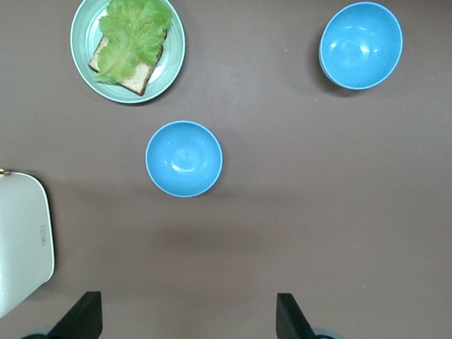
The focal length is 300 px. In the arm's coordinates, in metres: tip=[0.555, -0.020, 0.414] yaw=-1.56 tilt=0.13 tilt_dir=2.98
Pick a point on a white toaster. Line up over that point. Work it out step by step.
White toaster: at (6, 230)
Where the gripper would land: (208, 175)
Gap right in the image ≈ -0.317 m
Gap up in the image ≈ -0.064 m
Image right, in the arm's axes = (cos(yaw), sin(yaw)) = (cos(-1.56), sin(-1.56)) = (0.011, -1.000)
Image up, in the arm's axes = (-sin(yaw), cos(yaw)) = (1.000, 0.011)
Move = gap right × image right + gap up × image up = -0.317 × (0.011, -1.000) + (-0.064) × (1.000, 0.011) = (-0.067, 0.316) m
Target = tip + move = (0.555, -0.020) + (-0.067, 0.316) = (0.488, 0.296) m
Distance to move = √((-0.067)² + 0.316²) = 0.323 m
Lined up before moving (within 0.02 m)? 0.323 ≥ 0.02, so no
